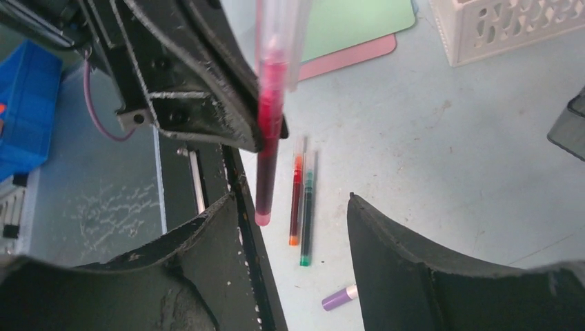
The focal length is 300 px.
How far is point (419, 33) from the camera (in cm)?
38.5
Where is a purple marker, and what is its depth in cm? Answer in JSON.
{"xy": [344, 296], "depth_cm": 30.6}
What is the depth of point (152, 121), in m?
0.178
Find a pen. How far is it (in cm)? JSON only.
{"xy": [311, 154], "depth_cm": 39.0}
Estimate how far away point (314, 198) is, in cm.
36.7
